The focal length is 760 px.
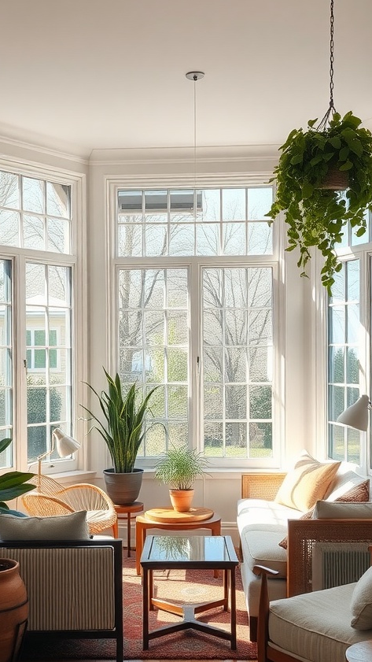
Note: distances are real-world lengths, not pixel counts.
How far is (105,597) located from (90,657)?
37 cm

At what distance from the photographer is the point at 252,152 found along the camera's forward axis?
21.4 ft

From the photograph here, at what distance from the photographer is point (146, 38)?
170 inches

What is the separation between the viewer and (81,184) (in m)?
6.60

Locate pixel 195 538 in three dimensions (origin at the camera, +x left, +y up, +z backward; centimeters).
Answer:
(-6, -131, -476)

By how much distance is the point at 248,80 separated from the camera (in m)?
4.98

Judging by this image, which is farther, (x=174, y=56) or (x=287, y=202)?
(x=174, y=56)

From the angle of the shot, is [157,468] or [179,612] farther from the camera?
[157,468]

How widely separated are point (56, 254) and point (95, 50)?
2.25m

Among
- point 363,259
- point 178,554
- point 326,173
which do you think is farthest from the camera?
point 363,259

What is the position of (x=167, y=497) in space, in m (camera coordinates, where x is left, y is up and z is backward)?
(0.16, -1.43, -6.51)

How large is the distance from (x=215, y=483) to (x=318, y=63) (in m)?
3.46

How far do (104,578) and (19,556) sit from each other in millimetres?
466

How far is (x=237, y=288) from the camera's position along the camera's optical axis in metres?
6.62

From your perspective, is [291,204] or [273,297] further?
[273,297]

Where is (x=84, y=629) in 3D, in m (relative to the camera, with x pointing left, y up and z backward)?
(0.53, -1.55, -3.92)

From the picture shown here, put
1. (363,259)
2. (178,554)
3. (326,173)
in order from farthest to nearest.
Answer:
(363,259)
(178,554)
(326,173)

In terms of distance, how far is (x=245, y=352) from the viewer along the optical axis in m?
6.59

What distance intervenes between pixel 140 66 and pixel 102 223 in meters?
2.07

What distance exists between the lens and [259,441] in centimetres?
656

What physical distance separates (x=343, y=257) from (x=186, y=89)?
1.93 metres

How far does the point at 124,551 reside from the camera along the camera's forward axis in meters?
6.22

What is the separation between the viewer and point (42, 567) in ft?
13.0
